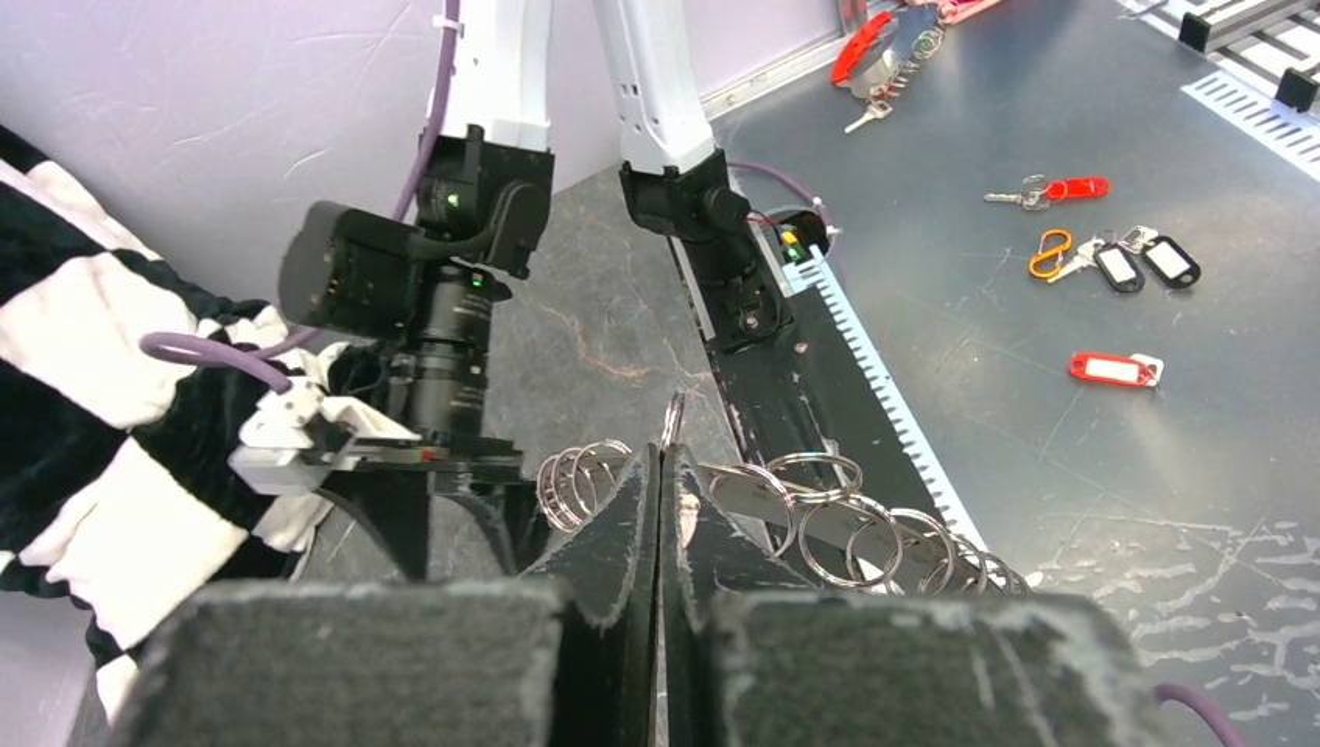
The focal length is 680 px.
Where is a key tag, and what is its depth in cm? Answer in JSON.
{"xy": [1171, 263], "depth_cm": 48.3}
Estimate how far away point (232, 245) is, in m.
0.854
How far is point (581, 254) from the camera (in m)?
0.765
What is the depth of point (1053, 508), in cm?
43.0
